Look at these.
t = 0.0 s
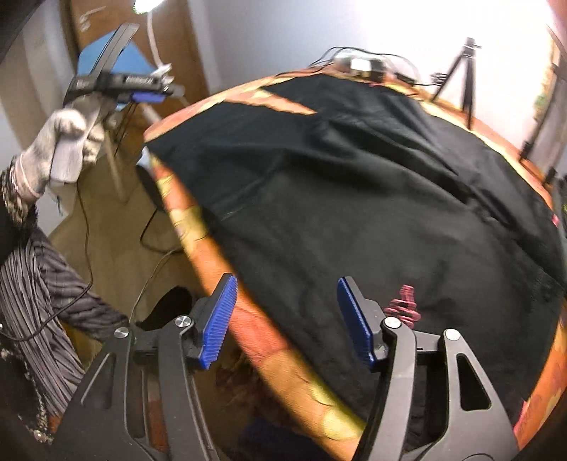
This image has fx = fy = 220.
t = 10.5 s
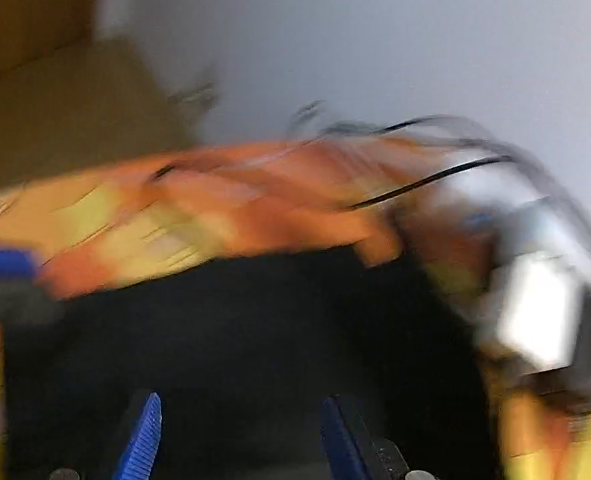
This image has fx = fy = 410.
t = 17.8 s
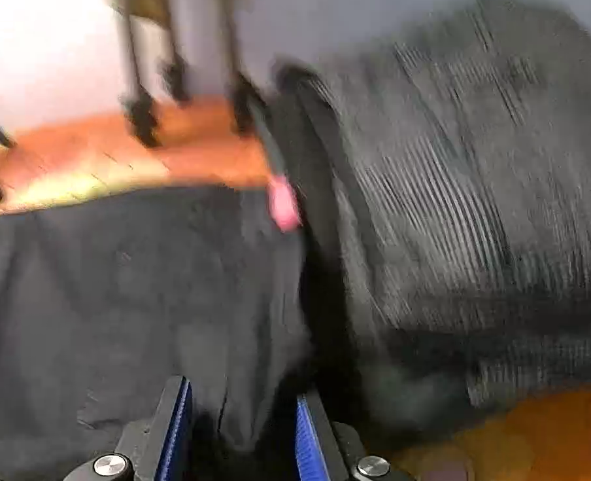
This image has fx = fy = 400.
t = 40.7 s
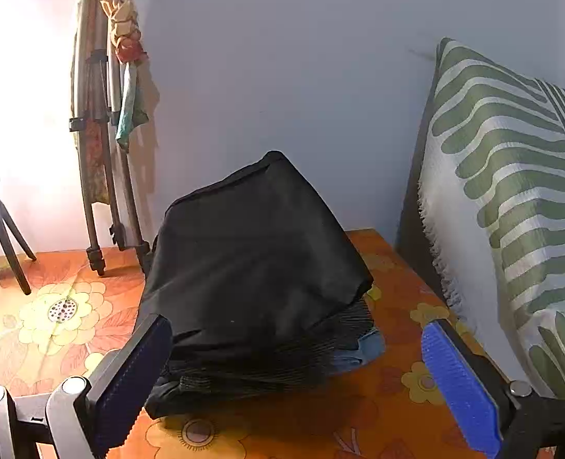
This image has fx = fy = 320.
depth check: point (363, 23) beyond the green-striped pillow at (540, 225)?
Yes
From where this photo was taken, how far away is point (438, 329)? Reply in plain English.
Close to 9.4 centimetres.
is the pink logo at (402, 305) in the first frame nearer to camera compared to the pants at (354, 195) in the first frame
Yes
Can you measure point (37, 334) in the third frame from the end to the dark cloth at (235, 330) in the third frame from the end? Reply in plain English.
The distance is about 7.8 centimetres.
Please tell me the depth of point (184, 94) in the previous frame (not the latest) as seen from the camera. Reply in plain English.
It's roughly 38.4 centimetres from the lens.
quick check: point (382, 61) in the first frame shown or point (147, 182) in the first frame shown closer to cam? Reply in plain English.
Going with point (382, 61) in the first frame shown.
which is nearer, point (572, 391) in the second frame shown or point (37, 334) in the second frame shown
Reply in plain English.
Point (37, 334) in the second frame shown, I think.
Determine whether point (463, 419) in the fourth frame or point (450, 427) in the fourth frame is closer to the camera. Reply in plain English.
Point (463, 419) in the fourth frame, it seems.
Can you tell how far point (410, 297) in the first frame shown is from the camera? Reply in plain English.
Close to 13.0 centimetres.
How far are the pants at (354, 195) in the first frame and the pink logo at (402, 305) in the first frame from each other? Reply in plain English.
I'd say 10.4 centimetres.
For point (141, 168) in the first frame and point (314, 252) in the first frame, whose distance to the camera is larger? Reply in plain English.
Point (141, 168) in the first frame, it's more distant.
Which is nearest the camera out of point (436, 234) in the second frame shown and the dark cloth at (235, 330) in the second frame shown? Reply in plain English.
The dark cloth at (235, 330) in the second frame shown, it seems.
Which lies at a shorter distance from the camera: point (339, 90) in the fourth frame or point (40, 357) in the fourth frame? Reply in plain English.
Point (40, 357) in the fourth frame sits closer.
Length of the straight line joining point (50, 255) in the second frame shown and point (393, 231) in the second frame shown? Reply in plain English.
It's about 17.7 centimetres.
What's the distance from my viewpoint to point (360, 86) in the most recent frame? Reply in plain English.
I'd estimate 47.6 centimetres.
